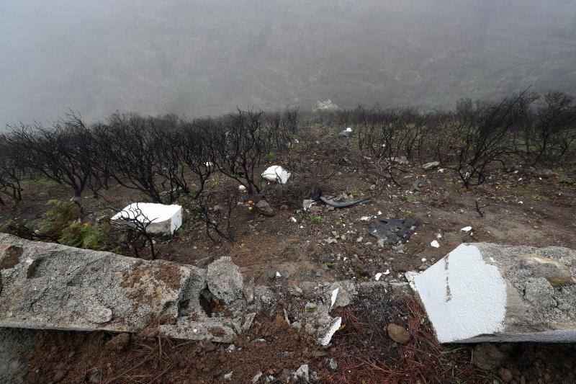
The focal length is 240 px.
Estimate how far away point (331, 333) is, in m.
2.230
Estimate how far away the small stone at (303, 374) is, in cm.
194.9
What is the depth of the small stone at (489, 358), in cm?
187.0
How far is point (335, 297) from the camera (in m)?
2.516
